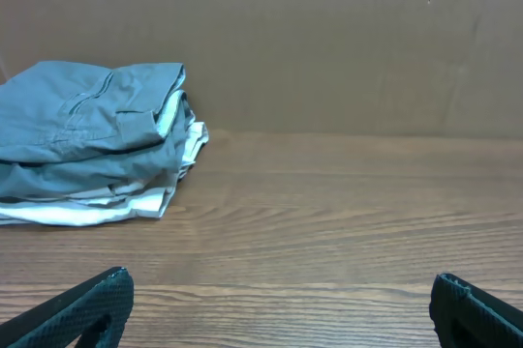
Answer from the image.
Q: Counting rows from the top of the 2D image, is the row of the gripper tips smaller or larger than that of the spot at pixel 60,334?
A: smaller
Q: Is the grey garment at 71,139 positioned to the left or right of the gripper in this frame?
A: left
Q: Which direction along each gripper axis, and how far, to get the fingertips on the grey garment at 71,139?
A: 0.230 meters to the left / 0.042 meters down / 0.249 meters forward
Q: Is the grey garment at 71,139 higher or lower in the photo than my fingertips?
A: higher
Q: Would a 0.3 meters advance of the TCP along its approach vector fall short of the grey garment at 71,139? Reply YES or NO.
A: NO
